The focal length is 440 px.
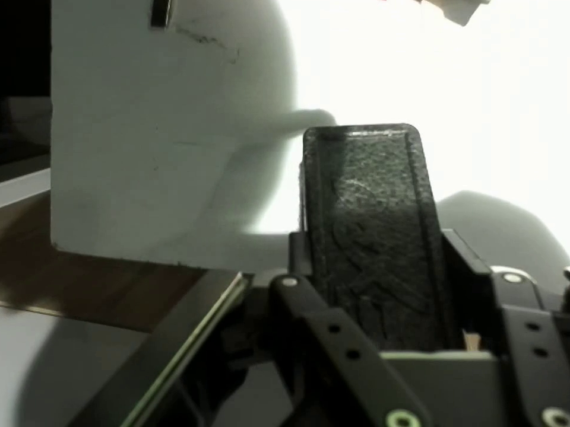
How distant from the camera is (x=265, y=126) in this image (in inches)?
9.29

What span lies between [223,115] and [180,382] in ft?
0.583

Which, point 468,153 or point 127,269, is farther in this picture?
point 127,269

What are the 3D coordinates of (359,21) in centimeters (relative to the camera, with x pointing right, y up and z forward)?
(3.7, 9.6, 21.6)

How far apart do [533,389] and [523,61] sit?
0.574ft

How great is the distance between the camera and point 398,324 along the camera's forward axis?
0.460ft

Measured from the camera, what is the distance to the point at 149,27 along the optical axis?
246mm

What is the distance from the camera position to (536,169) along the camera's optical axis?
19.9 cm

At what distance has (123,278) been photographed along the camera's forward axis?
576 millimetres

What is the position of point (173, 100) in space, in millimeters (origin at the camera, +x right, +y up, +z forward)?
(-63, 64, 248)

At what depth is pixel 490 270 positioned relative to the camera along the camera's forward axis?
129mm

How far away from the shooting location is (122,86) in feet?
0.839

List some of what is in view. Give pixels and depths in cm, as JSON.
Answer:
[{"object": "counter", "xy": [129, 149], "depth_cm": 25.9}, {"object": "black eraser", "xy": [372, 237], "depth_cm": 15.6}]

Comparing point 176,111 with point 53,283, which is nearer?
point 176,111

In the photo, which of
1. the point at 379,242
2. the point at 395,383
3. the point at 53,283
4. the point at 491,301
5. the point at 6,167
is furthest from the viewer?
the point at 6,167

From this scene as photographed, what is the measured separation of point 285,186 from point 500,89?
0.380ft

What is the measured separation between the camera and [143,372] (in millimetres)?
88

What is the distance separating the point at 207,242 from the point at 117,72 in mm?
112
